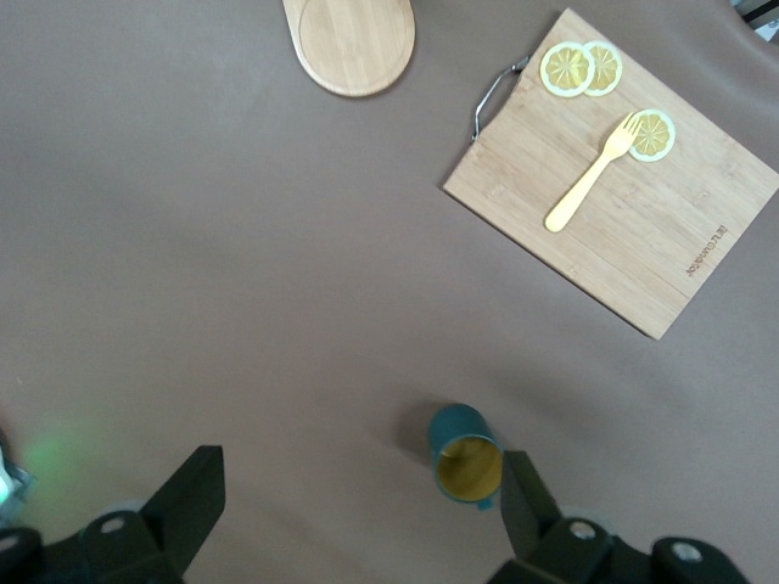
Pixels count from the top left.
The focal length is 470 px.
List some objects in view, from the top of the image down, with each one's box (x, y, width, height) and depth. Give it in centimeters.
1. wooden cutting board: [284, 0, 131, 97], 53.0 cm
2. wooden cutting board: [444, 10, 335, 329], 56.6 cm
3. lemon slice: [583, 40, 40, 56], 53.0 cm
4. lemon slice: [540, 41, 56, 56], 52.8 cm
5. lemon slice: [629, 109, 47, 53], 54.3 cm
6. yellow fork: [544, 112, 97, 120], 53.7 cm
7. teal mug: [428, 404, 75, 106], 57.7 cm

